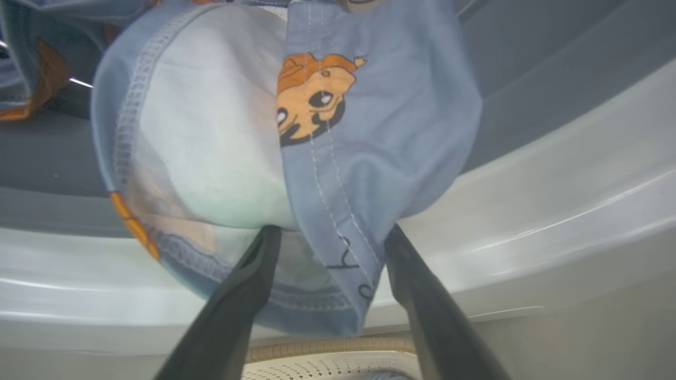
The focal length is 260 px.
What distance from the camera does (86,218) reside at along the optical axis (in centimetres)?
9.6

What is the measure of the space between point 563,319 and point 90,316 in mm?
470

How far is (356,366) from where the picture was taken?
23.7cm

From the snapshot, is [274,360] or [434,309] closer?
[434,309]

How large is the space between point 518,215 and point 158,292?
0.620ft

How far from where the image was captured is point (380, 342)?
0.21 meters

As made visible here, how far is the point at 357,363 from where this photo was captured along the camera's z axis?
9.19 inches

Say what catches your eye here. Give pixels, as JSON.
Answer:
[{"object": "grey-blue gasket", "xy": [528, 80]}]

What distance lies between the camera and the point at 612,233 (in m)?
0.10

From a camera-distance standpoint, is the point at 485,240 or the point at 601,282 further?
the point at 601,282

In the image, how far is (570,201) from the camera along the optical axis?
0.09 m

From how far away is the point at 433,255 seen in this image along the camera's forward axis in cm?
12.7

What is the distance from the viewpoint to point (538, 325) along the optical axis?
312 millimetres

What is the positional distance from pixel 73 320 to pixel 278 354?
0.14 m

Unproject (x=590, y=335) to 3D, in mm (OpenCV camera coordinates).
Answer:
(312, 186, 298)

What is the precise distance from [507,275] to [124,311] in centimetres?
20.6

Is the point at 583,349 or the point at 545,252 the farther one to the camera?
the point at 583,349

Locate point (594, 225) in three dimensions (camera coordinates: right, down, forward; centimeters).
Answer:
(10.3, 1.7, 9.9)
